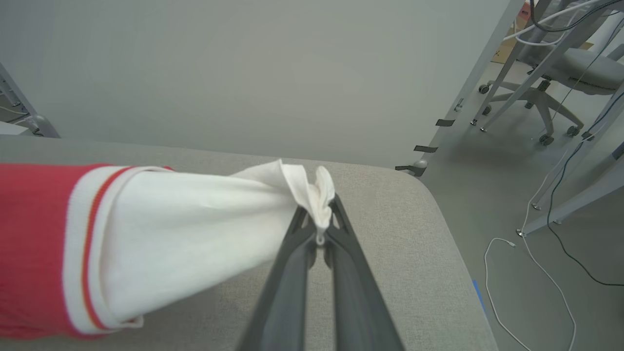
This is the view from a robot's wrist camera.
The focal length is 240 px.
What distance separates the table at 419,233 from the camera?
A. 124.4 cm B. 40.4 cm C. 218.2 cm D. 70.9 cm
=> B
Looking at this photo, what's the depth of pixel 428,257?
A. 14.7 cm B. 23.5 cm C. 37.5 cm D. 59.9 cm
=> C
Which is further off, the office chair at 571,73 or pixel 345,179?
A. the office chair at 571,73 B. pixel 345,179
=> A
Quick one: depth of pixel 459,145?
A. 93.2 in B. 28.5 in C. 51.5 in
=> C
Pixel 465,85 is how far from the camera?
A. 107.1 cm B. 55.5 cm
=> B
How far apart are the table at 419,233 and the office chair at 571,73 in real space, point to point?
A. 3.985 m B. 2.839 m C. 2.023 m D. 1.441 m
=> D
